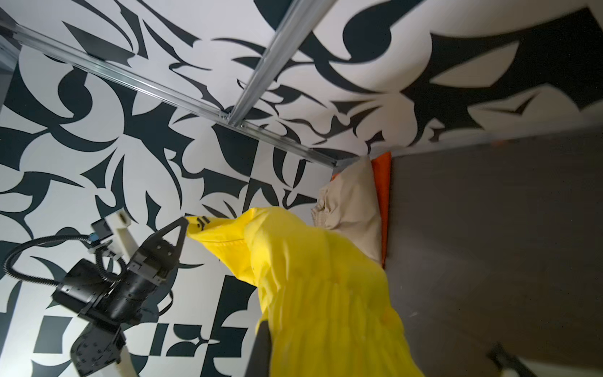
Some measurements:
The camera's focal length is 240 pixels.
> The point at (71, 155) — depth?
63.6 centimetres
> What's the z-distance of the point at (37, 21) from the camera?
53.5 centimetres
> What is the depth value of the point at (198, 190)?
77.7 centimetres
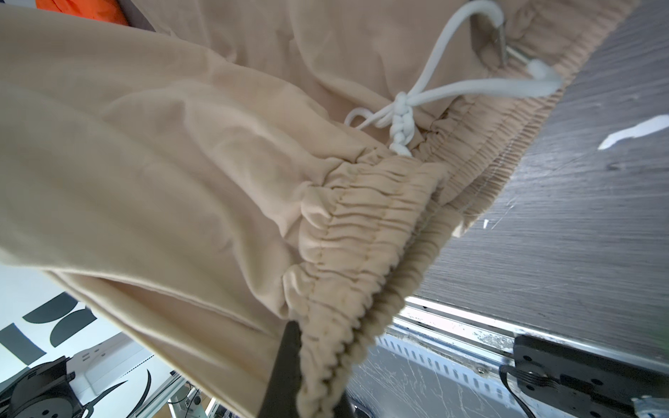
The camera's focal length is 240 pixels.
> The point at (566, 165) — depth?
14.7 centimetres
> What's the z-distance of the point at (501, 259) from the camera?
19.9 centimetres
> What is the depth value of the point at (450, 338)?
28.3 centimetres
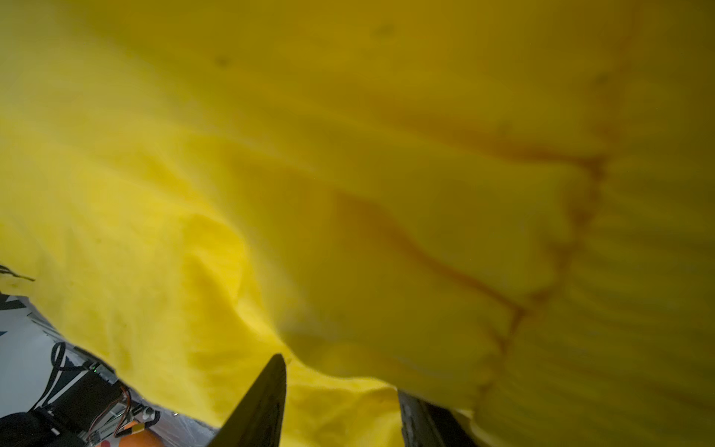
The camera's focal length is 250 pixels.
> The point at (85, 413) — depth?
34.4 centimetres
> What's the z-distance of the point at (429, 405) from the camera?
6.8 centimetres
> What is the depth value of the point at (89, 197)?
9.9 centimetres
